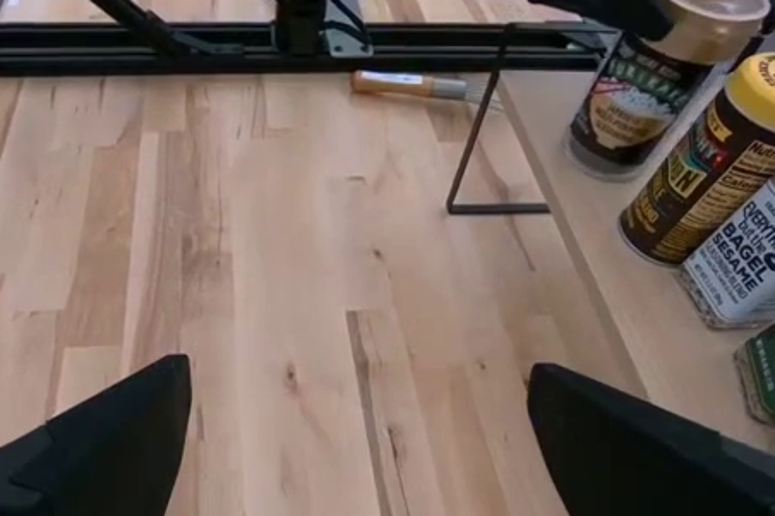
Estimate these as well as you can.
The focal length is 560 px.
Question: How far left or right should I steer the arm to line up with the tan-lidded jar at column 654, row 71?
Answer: 0.178 m to the right

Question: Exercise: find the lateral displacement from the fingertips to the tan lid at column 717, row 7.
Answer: 0.199 m to the right

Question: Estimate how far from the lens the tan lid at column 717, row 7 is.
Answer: 0.284 m

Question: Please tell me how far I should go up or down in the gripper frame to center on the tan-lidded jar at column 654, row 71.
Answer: 0.062 m up

